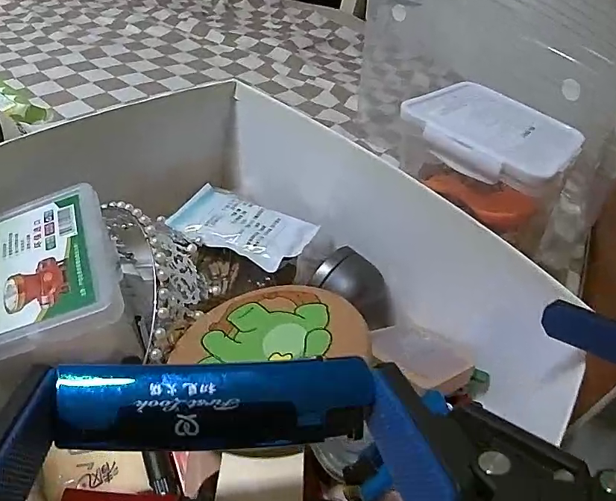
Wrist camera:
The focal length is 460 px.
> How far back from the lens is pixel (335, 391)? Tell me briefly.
Maybe 0.108 m.
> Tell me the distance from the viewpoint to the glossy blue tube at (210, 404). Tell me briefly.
About 0.100 m from the camera.
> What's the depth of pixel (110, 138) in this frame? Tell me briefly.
Pixel (110, 138) sits about 0.272 m away.
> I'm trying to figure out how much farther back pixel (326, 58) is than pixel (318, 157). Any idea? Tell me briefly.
0.468 m.
